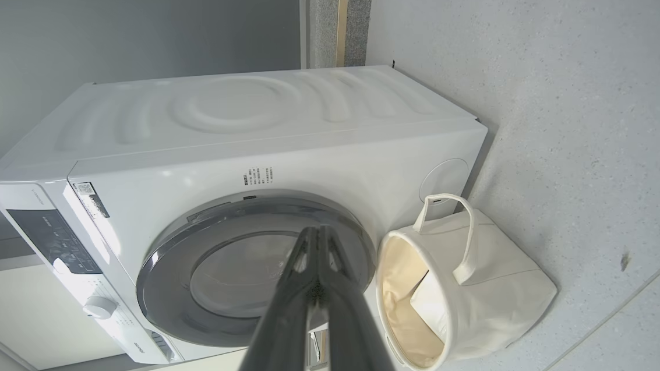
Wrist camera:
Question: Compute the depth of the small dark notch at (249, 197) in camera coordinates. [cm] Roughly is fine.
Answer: 45cm.

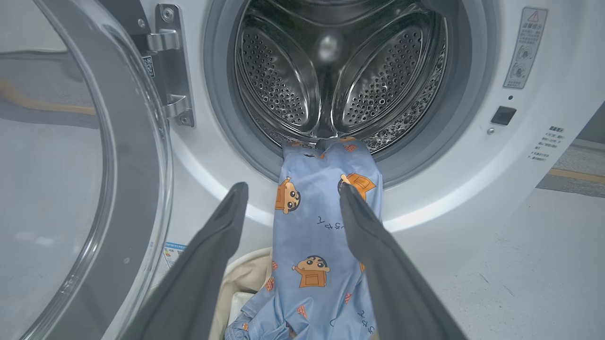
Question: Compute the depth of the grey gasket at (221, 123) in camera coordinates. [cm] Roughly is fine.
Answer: 30cm.

